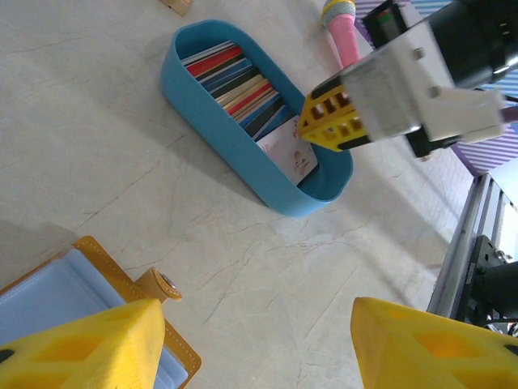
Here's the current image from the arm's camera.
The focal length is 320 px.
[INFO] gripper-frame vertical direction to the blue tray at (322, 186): Down.
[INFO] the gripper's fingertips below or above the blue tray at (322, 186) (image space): Below.
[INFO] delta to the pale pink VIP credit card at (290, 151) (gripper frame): Right 3.3 cm; down 2.1 cm; forward 21.4 cm.
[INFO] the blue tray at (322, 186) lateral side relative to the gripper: Right.
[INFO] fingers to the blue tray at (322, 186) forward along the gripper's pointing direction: 21.7 cm.
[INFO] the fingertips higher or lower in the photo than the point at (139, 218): Lower.
